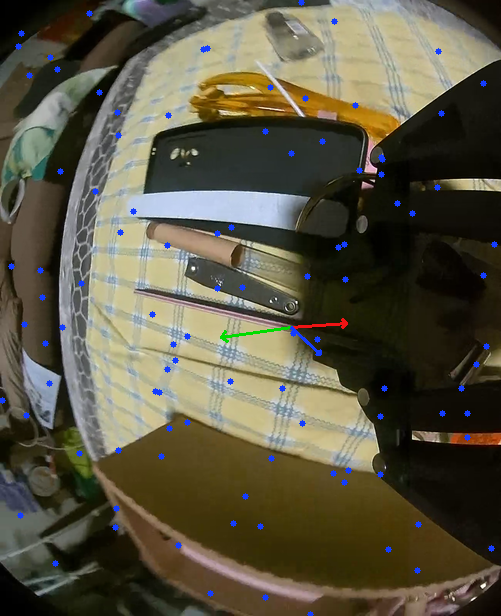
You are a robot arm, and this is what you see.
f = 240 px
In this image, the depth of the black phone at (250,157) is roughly 11.8cm.
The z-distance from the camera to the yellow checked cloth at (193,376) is 16.3cm.
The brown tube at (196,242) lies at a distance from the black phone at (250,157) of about 6.2cm.
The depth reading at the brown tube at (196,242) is 14.1cm.
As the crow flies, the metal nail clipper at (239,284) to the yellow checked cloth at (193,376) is 7.6cm.
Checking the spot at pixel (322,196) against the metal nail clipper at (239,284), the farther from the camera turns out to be the metal nail clipper at (239,284).
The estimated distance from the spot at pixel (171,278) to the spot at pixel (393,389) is 15.6cm.
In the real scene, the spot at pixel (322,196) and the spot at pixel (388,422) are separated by 10.2cm, point to point.
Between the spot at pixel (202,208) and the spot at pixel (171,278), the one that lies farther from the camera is the spot at pixel (171,278).
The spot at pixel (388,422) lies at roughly 6.2cm from the camera.
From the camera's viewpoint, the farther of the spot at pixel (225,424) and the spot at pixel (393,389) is the spot at pixel (225,424).
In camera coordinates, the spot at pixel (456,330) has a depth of 9.0cm.
